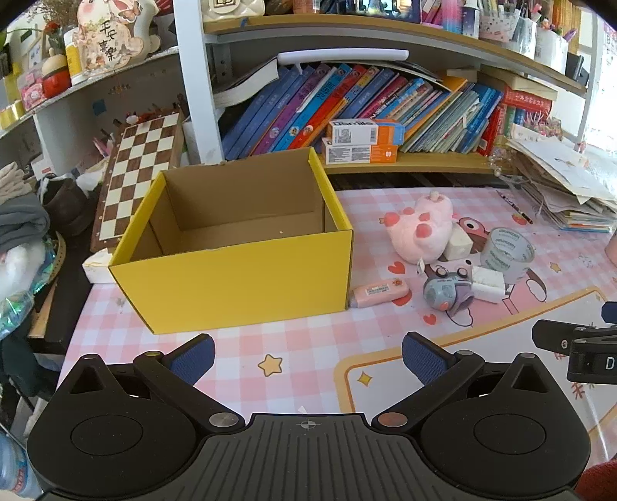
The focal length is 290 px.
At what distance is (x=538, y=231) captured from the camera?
44.0 cm

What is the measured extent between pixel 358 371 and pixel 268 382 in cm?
9.1

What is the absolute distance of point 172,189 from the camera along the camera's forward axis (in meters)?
0.403

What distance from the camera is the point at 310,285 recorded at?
0.953ft

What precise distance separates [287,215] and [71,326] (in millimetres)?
395

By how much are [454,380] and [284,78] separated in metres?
0.550

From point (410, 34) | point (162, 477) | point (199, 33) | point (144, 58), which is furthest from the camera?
point (410, 34)

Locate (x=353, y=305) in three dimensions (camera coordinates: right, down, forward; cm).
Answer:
(5.1, 4.6, 33.2)

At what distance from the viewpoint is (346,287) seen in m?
0.304

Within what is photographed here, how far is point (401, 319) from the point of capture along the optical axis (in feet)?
1.052

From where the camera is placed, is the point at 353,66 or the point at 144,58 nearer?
the point at 144,58

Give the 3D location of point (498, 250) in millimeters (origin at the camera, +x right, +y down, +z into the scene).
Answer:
(263, -22, 340)

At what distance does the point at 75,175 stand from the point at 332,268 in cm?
68.4

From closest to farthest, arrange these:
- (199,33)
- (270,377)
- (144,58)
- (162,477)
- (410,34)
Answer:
1. (162,477)
2. (270,377)
3. (199,33)
4. (144,58)
5. (410,34)

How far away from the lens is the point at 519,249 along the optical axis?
37.1cm

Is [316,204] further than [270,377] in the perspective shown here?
Yes

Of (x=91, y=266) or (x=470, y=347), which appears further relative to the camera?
(x=91, y=266)

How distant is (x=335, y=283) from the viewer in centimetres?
29.6

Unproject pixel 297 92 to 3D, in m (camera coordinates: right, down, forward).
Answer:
(-0.022, -0.330, 0.474)

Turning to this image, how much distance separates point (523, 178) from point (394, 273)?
1.622ft

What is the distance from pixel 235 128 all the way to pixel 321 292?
398 mm

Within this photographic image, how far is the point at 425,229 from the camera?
1.084ft

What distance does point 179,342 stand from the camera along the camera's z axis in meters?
0.305
